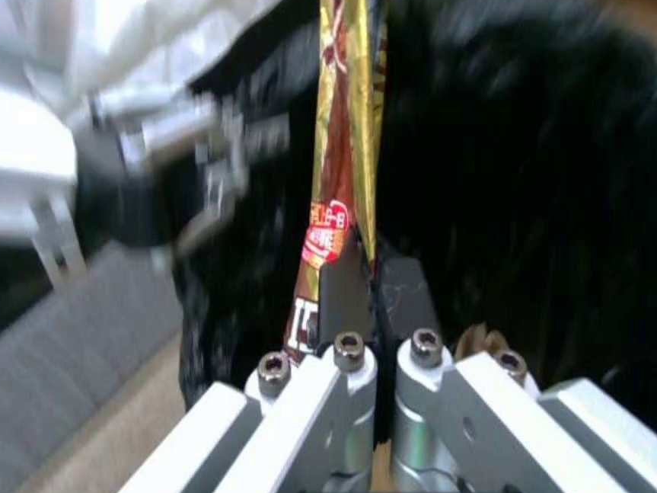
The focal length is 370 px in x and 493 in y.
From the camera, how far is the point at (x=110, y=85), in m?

0.426 metres

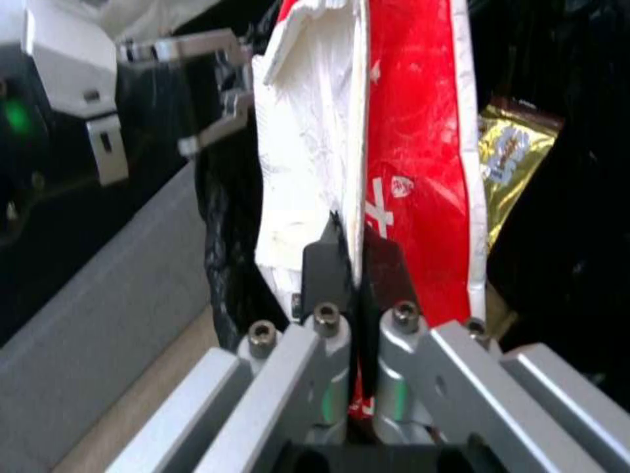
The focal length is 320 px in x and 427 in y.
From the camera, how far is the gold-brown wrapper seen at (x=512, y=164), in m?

0.228 metres

